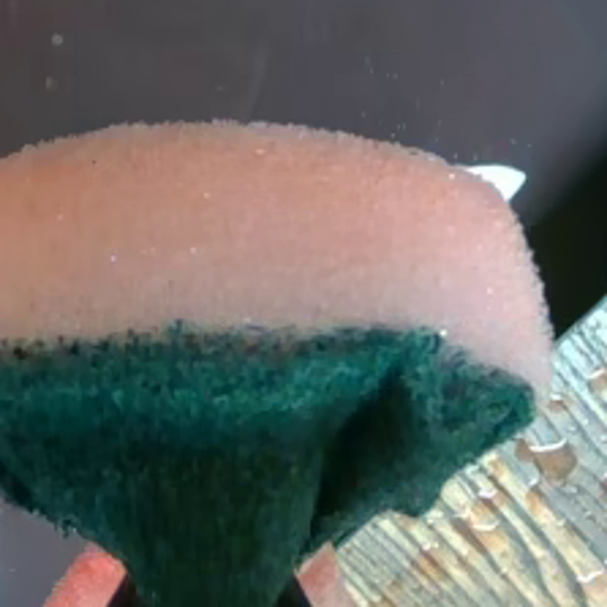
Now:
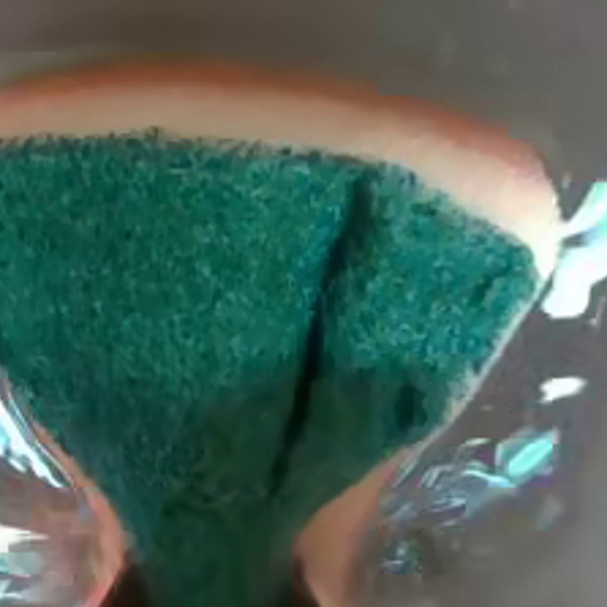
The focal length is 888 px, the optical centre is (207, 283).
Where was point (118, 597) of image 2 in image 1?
on the gripper
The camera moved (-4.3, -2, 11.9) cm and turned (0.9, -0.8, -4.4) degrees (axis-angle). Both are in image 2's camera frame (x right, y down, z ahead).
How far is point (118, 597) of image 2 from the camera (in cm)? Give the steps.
Same point in image 1: it moves with the camera, so can't triangulate
Depth by eye ≈ 7.9 cm
